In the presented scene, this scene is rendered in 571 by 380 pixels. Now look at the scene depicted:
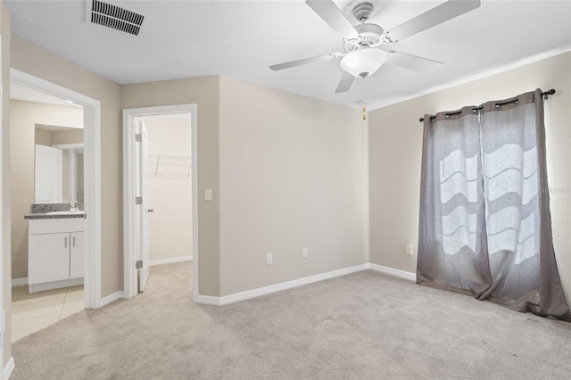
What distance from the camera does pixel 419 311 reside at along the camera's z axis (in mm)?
2795

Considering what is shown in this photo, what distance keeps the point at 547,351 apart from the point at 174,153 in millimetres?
5005

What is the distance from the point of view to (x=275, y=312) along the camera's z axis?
9.18 ft

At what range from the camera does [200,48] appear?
2482 mm

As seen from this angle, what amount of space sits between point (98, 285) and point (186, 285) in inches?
38.2

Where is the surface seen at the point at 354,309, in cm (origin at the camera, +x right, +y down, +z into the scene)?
(67, 117, 284)

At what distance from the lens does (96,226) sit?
2945 millimetres

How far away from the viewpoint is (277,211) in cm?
349

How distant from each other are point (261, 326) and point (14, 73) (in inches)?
109

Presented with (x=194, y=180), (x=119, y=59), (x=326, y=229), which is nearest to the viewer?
(x=119, y=59)

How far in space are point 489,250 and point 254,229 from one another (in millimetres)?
2502

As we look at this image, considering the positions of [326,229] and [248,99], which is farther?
[326,229]

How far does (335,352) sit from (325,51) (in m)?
2.41

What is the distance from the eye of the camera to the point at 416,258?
3.78m

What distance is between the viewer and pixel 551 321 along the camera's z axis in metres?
2.54

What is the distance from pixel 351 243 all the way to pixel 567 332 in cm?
231

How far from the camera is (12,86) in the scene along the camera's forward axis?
3.35 metres

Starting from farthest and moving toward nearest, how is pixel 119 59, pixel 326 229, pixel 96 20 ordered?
pixel 326 229, pixel 119 59, pixel 96 20

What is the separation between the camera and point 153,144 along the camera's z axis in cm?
476

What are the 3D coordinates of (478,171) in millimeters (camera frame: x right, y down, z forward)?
(2063, -195, 3123)

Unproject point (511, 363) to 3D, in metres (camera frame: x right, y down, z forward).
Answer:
(1.51, 1.16, 1.96)

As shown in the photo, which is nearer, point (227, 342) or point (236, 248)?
point (227, 342)
